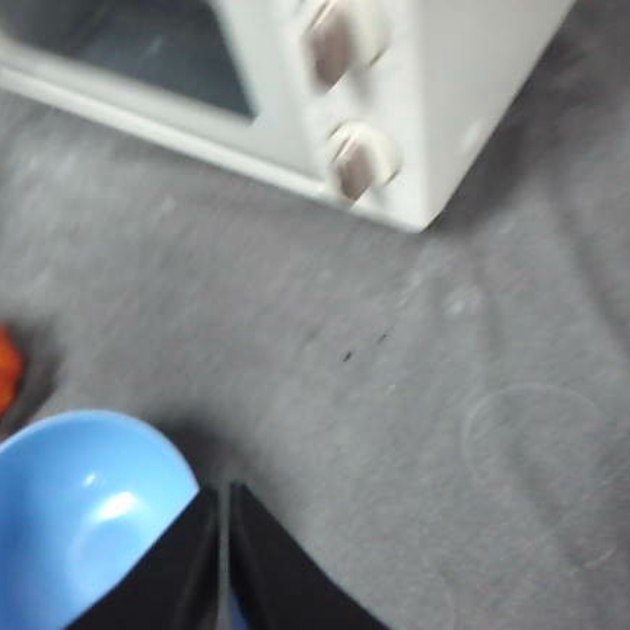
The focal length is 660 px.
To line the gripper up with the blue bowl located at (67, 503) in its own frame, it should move 0.084 meters left and 0.138 meters down.
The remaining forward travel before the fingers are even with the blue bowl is 0.201 meters.
